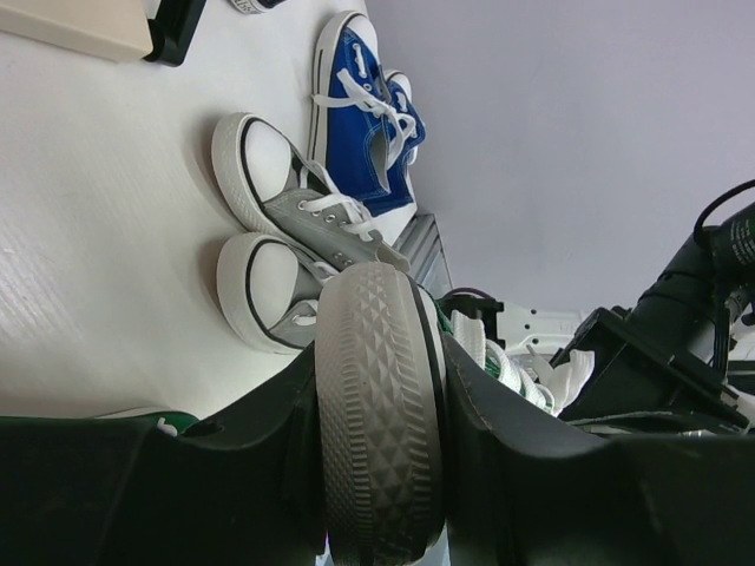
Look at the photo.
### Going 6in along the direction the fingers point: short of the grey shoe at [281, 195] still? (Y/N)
Y

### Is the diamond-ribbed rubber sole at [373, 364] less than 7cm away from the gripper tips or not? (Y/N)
Y

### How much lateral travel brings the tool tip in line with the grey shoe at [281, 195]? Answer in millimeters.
About 85mm to the left, I think.

